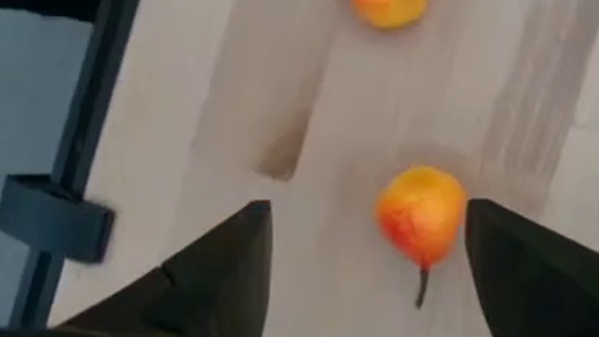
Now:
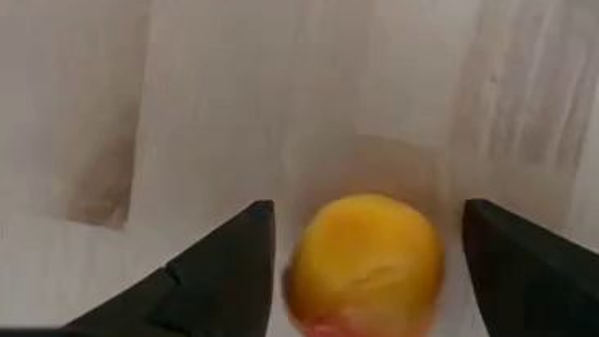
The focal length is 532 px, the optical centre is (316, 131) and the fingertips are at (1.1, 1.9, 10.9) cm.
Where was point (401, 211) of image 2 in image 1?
[447, 177]
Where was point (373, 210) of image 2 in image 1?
[435, 173]
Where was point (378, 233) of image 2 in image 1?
[437, 182]
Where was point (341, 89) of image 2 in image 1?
[424, 117]
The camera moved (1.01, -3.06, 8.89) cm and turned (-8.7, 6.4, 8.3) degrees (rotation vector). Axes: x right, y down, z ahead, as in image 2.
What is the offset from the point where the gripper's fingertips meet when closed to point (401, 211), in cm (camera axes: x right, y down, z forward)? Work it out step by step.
In image 1: (447, 177)
Lens distortion: small
Without the rotation = (447, 177) rotated by (8.7, -6.4, -8.3) degrees = (385, 81)
Parallax in y = 81 - 211 = -130 px
Pixels from centre = 81 - 131 = -50 px
Depth = (focal length * move down - pixels from centre * move ahead) / parallax = (532 * (-3.06) - (-50) * 8.89) / (-130) = (-1627.92 - (-444.5)) / (-130) = -1183.42 / (-130) = 9.1 cm
Right of the camera = (x - centre x) * depth / focal length = (401 - 316) * 9.1 / 532 = 1.5 cm
Down from the camera = (y - centre y) * depth / focal length = (211 - 131) * 9.1 / 532 = 1.4 cm
Offset = (right, down, depth) - fingertips = (1.5, 1.4, 9.1) - (1.1, 1.9, 10.9) = (0.4, -0.5, -1.8) cm
Between the fingers? maybe
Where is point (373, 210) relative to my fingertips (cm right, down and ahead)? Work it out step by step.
In image 1: (435, 173)
Lens distortion: small
Without the rotation = (435, 173) rotated by (8.7, -6.4, -8.3) degrees = (373, 79)
Parallax in y = 79 - 210 = -131 px
Pixels from centre = 79 - 131 = -52 px
Depth = (focal length * move down - pixels from centre * move ahead) / parallax = (532 * (-3.06) - (-52) * 8.89) / (-131) = (-1627.92 - (-462.28)) / (-131) = -1165.64 / (-131) = 8.9 cm
Right of the camera = (x - centre x) * depth / focal length = (373 - 316) * 8.9 / 532 = 1.0 cm
Down from the camera = (y - centre y) * depth / focal length = (210 - 131) * 8.9 / 532 = 1.3 cm
Offset = (right, down, depth) - fingertips = (1.0, 1.3, 8.9) - (1.1, 1.9, 10.9) = (-0.1, -0.6, -2.0) cm
Between the fingers? maybe
